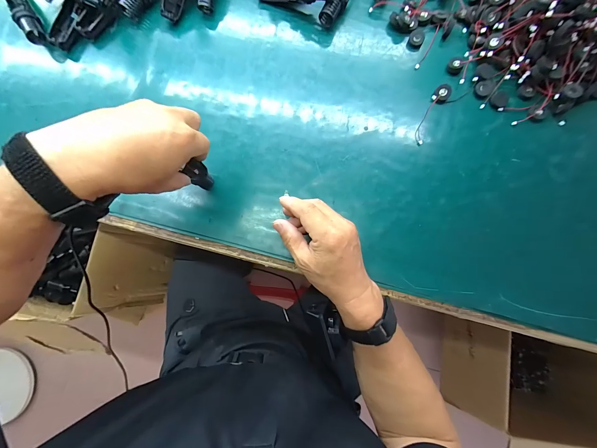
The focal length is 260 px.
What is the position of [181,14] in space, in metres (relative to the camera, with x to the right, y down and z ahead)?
(-0.178, -0.317, 0.397)

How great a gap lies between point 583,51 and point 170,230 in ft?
1.946

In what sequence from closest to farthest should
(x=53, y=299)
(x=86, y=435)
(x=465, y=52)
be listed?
(x=86, y=435) < (x=465, y=52) < (x=53, y=299)

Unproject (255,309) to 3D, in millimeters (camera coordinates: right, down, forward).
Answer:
(-92, 184, 560)

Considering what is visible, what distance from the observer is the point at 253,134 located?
37.9 centimetres

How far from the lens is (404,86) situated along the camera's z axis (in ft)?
1.233

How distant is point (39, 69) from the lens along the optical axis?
39.6 centimetres

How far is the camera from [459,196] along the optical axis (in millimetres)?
352

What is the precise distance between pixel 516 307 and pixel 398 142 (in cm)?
26.4

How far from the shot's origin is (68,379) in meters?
1.155

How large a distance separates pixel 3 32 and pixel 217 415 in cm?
63.8

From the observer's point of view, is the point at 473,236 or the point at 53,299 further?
the point at 53,299

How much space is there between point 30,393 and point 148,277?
1.014 meters

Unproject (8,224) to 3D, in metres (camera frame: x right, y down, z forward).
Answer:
(-0.203, 0.001, 0.183)

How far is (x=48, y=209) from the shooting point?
0.188m

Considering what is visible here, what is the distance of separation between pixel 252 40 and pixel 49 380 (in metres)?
1.540

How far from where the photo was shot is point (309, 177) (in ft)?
1.201

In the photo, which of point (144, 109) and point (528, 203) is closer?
point (144, 109)

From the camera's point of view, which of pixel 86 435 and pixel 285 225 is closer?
pixel 86 435

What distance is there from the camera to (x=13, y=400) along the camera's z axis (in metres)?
1.012

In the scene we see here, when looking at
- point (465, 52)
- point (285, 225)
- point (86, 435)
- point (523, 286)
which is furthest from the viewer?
point (465, 52)

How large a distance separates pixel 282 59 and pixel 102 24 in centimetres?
28.1

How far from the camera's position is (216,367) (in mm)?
328
